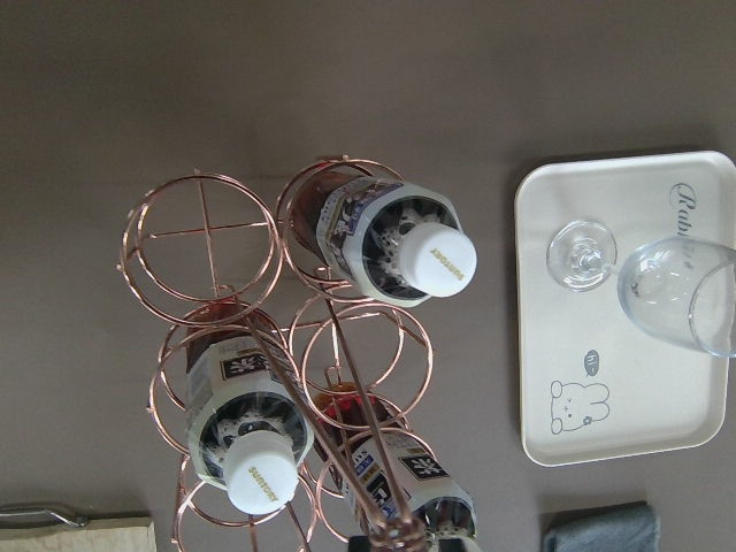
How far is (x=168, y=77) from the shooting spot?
1.467 ft

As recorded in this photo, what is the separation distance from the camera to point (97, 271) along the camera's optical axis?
0.474 metres

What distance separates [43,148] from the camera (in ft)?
1.470

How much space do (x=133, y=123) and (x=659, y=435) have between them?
600mm

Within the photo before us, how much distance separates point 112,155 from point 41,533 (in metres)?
0.362

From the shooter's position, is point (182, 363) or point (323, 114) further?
point (182, 363)

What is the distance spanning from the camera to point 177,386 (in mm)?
504

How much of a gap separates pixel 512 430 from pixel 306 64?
0.404 metres

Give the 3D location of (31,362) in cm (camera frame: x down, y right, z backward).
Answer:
(7.6, -30.6, -48.4)

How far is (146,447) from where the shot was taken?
0.513m

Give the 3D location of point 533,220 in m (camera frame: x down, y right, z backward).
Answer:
(-0.055, 0.155, -0.503)

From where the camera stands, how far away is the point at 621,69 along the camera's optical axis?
485mm

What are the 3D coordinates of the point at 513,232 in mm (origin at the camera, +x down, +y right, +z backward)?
(-44, 137, -506)

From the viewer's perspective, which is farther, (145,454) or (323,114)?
(145,454)

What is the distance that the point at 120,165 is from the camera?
45.7 cm

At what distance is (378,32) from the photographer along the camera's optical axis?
1.500 ft

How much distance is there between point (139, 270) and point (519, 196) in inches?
13.73

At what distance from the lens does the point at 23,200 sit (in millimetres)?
455

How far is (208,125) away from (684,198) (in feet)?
1.471

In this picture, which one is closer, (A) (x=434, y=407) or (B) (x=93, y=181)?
(B) (x=93, y=181)

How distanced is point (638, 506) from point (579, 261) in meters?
0.289
